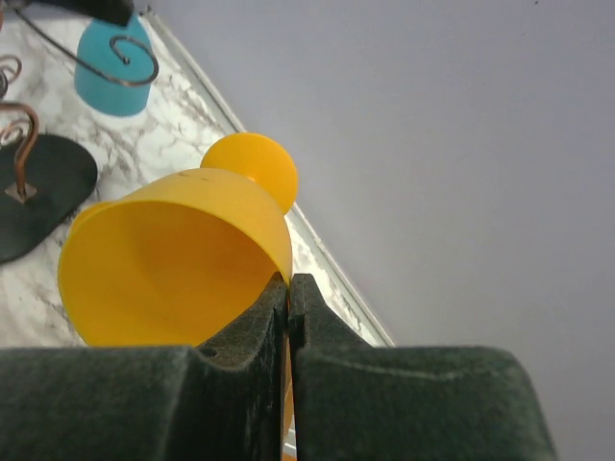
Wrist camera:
pixel 375,173 camera depth (centimetres): 62.4
real distance pixel 248,161 to pixel 375,173 (centimetres): 38.2
far object pixel 385,195 vs pixel 374,333: pixel 374,333
range to pixel 460,318 (centimetres): 63.1
pixel 185,85 / pixel 305,43 distance (centimetres): 27.8
